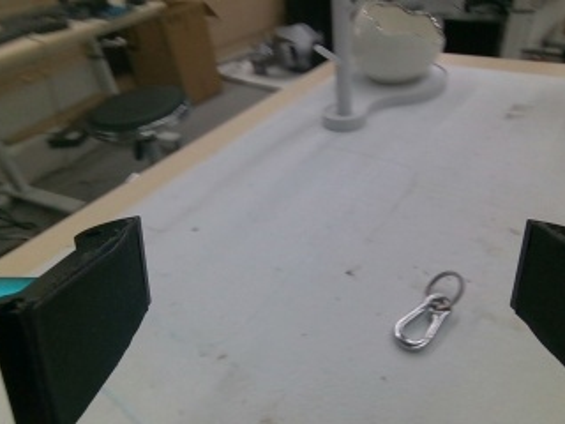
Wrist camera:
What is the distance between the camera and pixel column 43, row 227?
1468 millimeters
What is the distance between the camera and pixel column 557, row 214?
326 millimeters
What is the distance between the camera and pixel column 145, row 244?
353 millimeters
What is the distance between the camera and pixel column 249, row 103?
2091 millimeters
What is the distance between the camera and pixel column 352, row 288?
286 millimeters
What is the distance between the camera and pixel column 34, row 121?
1586 millimeters
